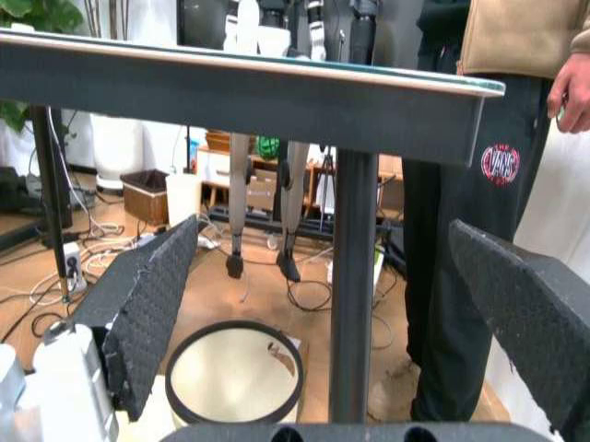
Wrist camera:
Q: Could you estimate how far the surface at <418, 86> is from the camera?
A: about 0.22 m
Q: What depth does the camera see the surface at <149, 148> at?
A: about 2.81 m
Q: Which is closest to the camera between the surface at <127, 192> and the surface at <353, 370>?
A: the surface at <353, 370>
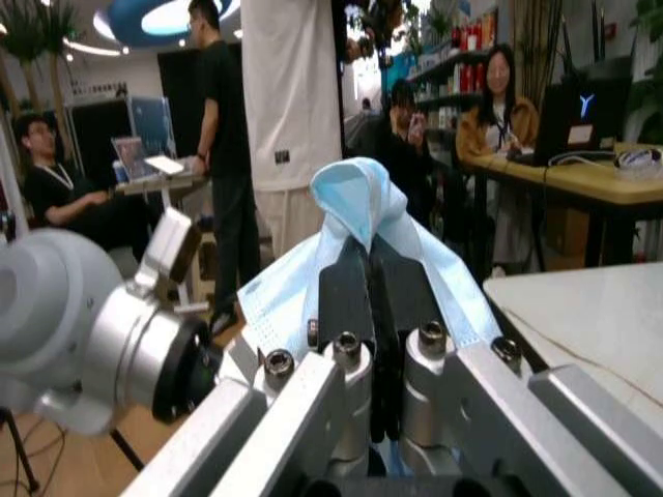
Q: Could you estimate how far the surface at <486, 96> is from the camera?
A: about 2.18 m
Q: What depth does the camera see the surface at <305, 32> at?
A: about 0.98 m
Q: Which is closest to the camera between the surface at <596, 122> and the surface at <601, 23>?
A: the surface at <596, 122>
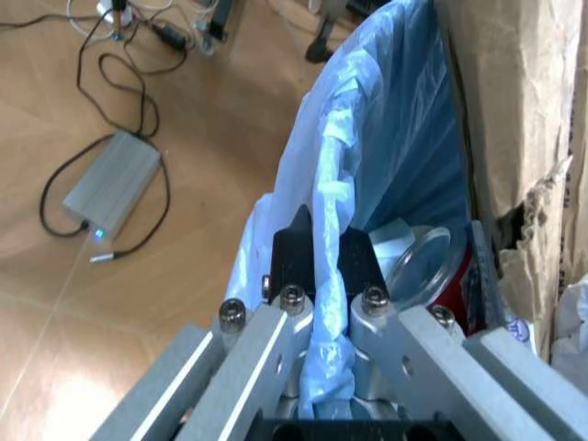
Q: Could you estimate how far the surface at <333, 111> is from the camera?
A: about 0.12 m
Q: What depth does the camera see the surface at <214, 225> at?
A: about 0.95 m
Q: Which is closest to the camera between the surface at <346, 136> and the surface at <214, 182>?
A: the surface at <346, 136>
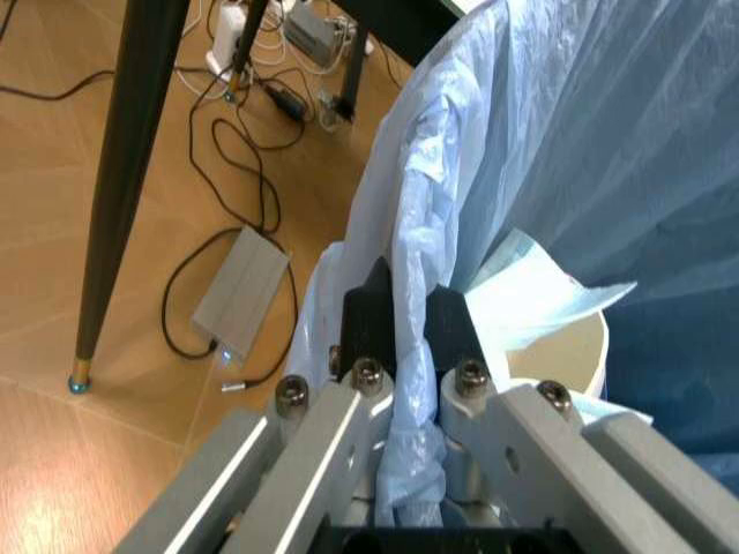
Q: Could you estimate how far the surface at <73, 37> is from the camera?
A: about 0.99 m
Q: What depth does the camera see the surface at <228, 107> at?
A: about 1.16 m
Q: Which is closest to the camera between the surface at <208, 43> and the surface at <196, 142>?
A: the surface at <196, 142>
